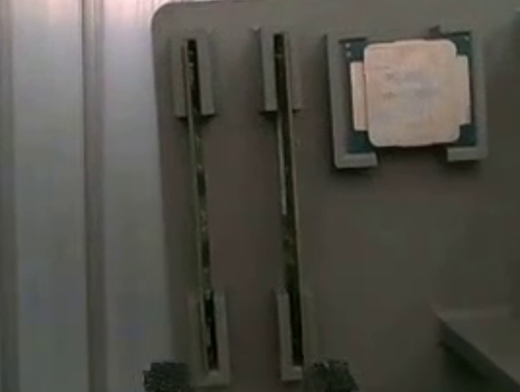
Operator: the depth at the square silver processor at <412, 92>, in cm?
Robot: Maybe 32.0 cm.
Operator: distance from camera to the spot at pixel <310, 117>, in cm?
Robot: It's about 33.0 cm away.
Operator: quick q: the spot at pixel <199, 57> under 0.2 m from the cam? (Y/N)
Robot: N
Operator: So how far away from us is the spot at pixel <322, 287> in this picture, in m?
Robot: Estimated at 0.338 m.
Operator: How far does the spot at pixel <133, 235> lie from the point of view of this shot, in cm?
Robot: The camera is 33.7 cm from the spot at pixel <133, 235>.
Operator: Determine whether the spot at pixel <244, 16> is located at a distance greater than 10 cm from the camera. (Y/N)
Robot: Y
